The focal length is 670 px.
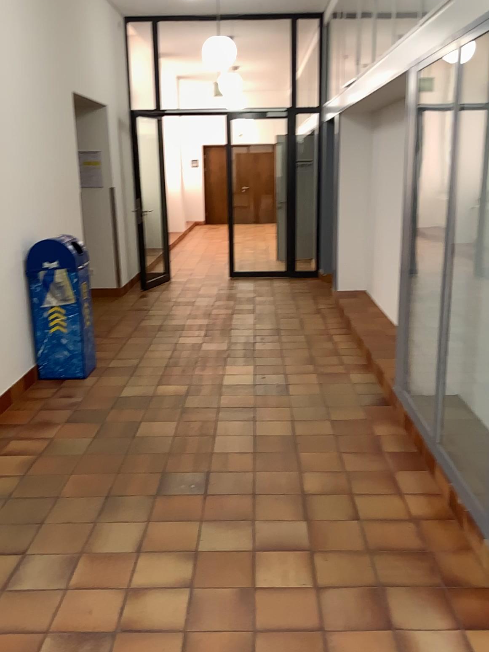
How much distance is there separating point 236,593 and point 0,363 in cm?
256

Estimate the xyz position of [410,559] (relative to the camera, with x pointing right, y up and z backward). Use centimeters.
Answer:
(69, -97, -278)

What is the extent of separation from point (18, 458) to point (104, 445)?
48 cm

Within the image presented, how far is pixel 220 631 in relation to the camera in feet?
7.74

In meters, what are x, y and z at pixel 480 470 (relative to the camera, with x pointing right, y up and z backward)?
(1.11, -0.68, -3.14)

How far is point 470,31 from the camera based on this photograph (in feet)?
10.1

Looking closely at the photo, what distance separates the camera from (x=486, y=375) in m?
3.60

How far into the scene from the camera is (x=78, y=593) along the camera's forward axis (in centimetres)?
259

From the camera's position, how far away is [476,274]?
3782mm

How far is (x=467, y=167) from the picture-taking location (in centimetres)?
381

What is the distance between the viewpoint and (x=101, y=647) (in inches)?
90.2

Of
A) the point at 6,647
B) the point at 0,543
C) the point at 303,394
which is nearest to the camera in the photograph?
the point at 6,647

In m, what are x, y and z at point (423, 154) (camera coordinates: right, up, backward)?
(1.06, 1.01, -3.99)

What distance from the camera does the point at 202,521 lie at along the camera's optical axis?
3.10m

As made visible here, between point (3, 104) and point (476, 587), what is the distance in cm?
409

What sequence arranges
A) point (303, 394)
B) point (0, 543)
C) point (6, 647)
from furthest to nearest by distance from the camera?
point (303, 394)
point (0, 543)
point (6, 647)

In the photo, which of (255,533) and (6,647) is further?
(255,533)

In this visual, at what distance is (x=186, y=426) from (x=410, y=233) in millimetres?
1843

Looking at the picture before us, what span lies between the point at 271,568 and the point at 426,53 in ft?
9.68

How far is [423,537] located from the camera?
295 cm

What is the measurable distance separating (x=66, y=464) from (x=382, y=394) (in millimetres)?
2222
